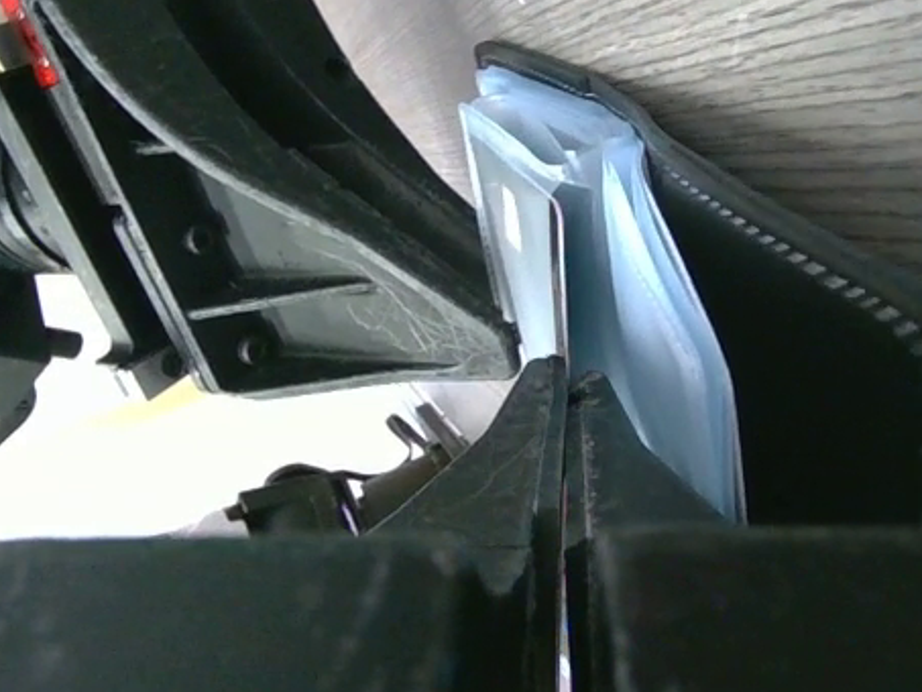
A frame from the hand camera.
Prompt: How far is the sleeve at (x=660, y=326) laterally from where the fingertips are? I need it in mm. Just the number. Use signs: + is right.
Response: 14

